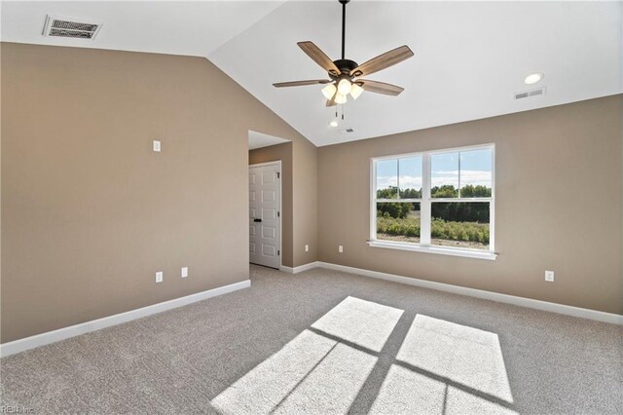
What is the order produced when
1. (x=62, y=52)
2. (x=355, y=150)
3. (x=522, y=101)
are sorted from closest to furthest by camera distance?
(x=62, y=52) → (x=522, y=101) → (x=355, y=150)

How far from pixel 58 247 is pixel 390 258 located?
171 inches

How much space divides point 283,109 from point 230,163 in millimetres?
1313

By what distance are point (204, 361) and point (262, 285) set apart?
2074mm

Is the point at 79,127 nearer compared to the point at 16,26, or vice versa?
the point at 16,26

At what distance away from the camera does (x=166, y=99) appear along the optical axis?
11.2 ft

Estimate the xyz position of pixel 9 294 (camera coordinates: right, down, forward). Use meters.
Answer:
(-2.68, 0.77, 2.44)

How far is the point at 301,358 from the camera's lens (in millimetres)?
2385

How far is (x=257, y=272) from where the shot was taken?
5.18 m

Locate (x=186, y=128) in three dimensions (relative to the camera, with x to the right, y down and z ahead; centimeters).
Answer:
(-164, -104, 361)

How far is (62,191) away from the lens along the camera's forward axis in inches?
106

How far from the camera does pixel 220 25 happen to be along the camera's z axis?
2891 millimetres

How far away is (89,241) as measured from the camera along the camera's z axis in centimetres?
286

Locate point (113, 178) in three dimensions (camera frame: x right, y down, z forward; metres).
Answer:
(-2.16, -0.31, 3.01)

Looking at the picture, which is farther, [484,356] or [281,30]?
[281,30]

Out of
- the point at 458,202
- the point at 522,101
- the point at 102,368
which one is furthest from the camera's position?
the point at 458,202

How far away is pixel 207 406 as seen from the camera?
1814mm

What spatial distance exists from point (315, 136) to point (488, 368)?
4264 millimetres

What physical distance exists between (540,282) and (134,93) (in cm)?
540

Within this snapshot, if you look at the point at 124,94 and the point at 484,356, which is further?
the point at 124,94

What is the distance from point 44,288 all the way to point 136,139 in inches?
68.1

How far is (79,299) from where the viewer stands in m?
2.80

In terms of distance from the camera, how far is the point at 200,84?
372cm
